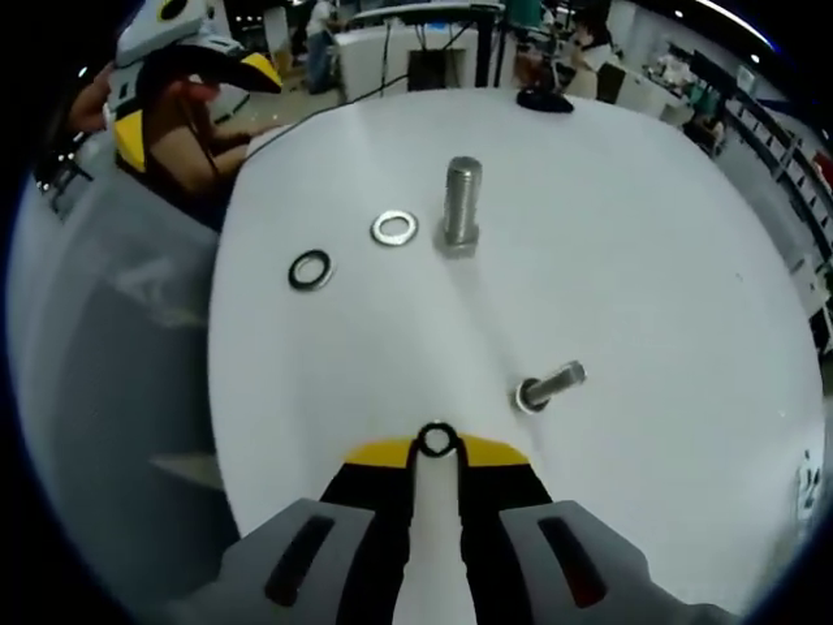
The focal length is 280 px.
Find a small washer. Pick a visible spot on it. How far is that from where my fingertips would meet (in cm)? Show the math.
Where the fingertips would meet: at (433, 444), depth ≈ 12.5 cm
Small washer: at (388, 240), depth ≈ 19.3 cm
Forward = object depth - fingertip depth = 19.3 - 12.5 = 6.8 cm
Right of the fingertips ≈ -3.1 cm
Down from the fingertips ≈ -11.8 cm
Total distance = √(forward² + right² + down²) = √(6.8² + (-3.1)² + (-11.8)²) = 14.0 cm
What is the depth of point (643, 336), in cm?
15.6
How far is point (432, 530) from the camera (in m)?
0.114
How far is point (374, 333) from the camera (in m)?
0.164
